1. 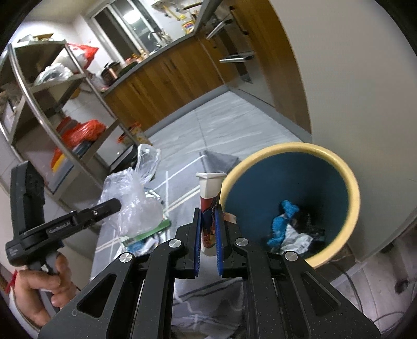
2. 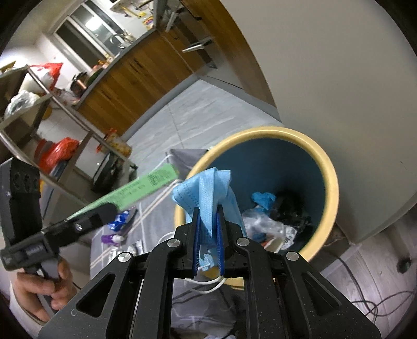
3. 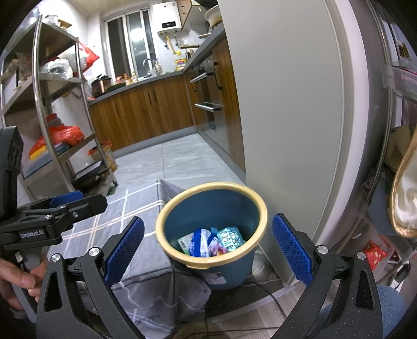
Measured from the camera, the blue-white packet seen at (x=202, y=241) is 424 mm away.
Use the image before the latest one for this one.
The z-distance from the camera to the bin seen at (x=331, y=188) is 150 mm.
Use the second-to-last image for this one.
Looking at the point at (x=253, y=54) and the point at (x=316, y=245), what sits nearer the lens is the point at (x=316, y=245).
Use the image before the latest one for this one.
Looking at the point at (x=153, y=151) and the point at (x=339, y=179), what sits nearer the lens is the point at (x=339, y=179).
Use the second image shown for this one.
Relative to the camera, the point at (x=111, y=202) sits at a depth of 126 mm.
